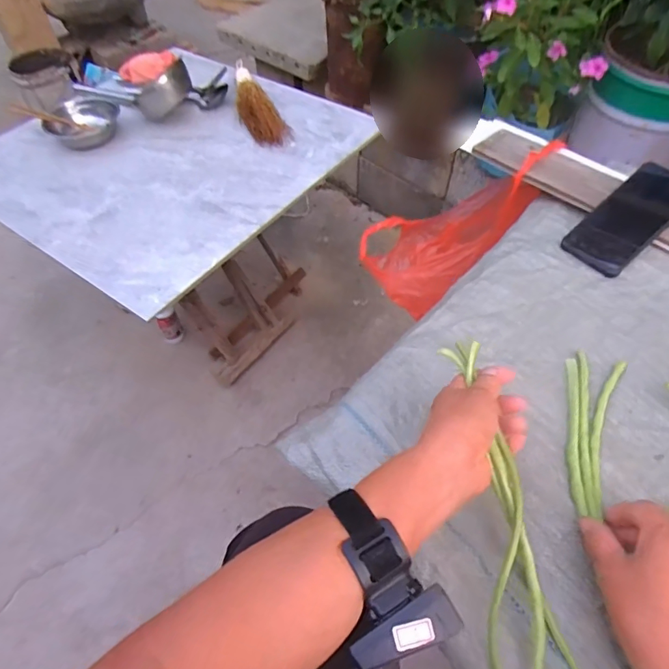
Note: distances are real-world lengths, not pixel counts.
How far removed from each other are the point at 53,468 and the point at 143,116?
36.86 inches

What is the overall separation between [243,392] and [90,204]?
599mm

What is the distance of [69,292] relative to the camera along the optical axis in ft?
5.012

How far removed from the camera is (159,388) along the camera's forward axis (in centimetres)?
134.2

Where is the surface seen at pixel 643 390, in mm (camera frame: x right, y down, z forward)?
(320, 59, 486)

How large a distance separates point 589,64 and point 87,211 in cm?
110.7

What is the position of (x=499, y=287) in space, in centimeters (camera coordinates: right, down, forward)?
(20.1, -5.6, 58.0)

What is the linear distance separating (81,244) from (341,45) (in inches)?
41.38

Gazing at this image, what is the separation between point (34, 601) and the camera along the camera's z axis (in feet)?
3.277

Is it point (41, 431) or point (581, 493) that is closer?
point (581, 493)

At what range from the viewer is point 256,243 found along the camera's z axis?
161.6 centimetres

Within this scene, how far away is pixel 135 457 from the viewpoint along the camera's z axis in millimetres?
1231

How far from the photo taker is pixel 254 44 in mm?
1742

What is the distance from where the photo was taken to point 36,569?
1015 millimetres

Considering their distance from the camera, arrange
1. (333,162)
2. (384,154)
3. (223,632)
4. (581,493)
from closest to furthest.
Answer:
1. (223,632)
2. (581,493)
3. (333,162)
4. (384,154)

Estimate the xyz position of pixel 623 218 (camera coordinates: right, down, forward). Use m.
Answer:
(0.367, -0.145, 0.610)

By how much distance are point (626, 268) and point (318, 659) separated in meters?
0.556

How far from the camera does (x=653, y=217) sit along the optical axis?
0.604 metres

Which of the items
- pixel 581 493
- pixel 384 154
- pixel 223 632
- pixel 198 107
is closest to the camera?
pixel 223 632

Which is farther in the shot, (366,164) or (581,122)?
(366,164)

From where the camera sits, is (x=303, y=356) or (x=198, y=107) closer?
(x=198, y=107)

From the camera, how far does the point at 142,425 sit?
50.40 inches

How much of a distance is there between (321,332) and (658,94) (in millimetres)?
1001
